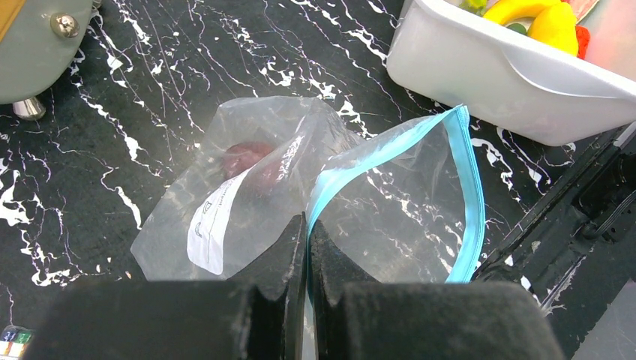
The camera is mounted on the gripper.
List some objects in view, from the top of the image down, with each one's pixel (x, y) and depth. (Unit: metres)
- yellow toy pepper: [554, 26]; 0.415 m
- white plastic bin: [442, 52]; 0.324 m
- red round fruit: [239, 157]; 0.359 m

